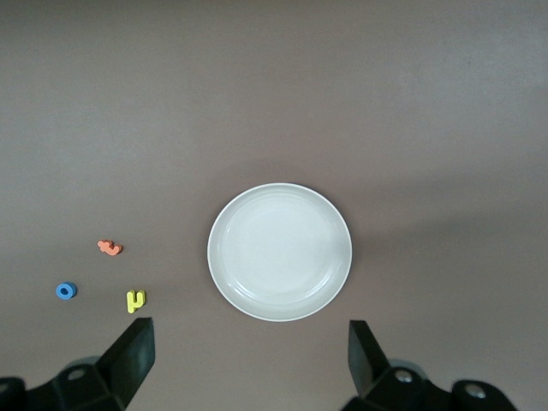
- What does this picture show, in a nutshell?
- A white plate and three small colourful pieces rest on a plain surface, with a black gripper at the bottom of the view.
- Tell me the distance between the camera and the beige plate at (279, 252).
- 47.6 cm
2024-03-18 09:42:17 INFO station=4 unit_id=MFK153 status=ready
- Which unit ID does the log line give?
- MFK153
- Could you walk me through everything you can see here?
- A white plate sits near the middle of a plain grey-brown surface. To its left are three small pieces, one orange, one blue and one yellow. Two black gripper fingers reach in from the bottom edge.
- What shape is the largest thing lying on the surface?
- Round
